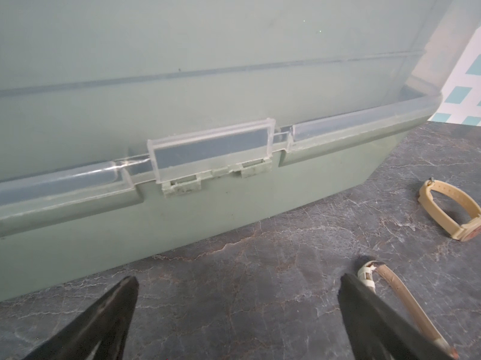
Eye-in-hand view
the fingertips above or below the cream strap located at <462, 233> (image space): below
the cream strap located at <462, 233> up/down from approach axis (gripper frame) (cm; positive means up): -5.5
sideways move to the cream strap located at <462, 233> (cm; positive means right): 23.1
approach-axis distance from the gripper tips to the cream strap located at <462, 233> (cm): 9.6
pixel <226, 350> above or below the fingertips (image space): below
